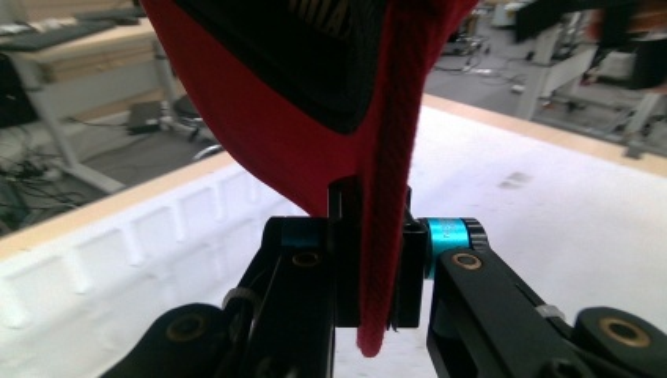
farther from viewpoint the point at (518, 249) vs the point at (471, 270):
the point at (518, 249)
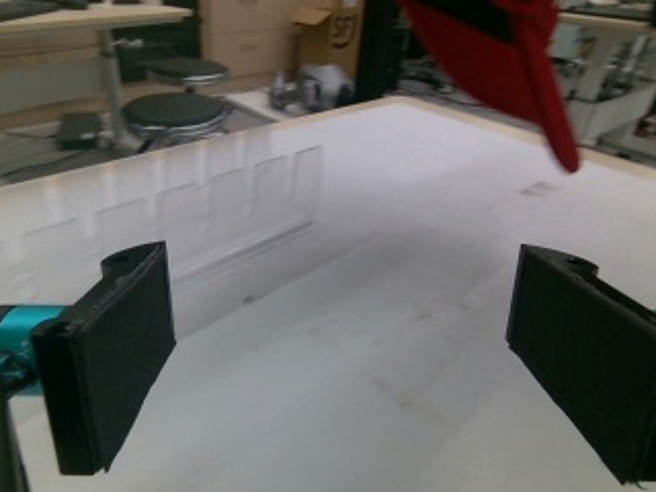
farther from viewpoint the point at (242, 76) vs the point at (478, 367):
the point at (242, 76)
